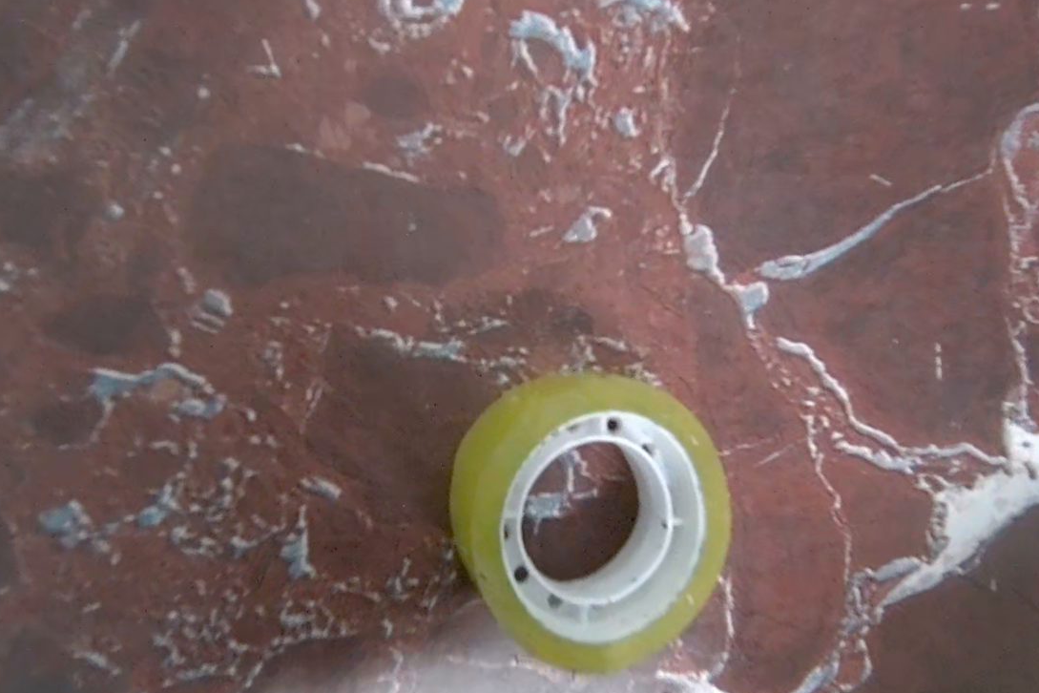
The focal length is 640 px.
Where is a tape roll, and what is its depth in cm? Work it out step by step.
Pixel: (596, 623)
Endpoints: (476, 584), (712, 444)
Size in the image = √((712 − 476)² + (584 − 444)²) = 274 px
True size ≈ 4.5 cm
Depth = focal length × true size / size in the image = 640 × 4.5 / 274 = 10.5 cm
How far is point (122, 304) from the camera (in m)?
0.104
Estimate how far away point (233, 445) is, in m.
0.108
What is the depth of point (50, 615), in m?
0.104
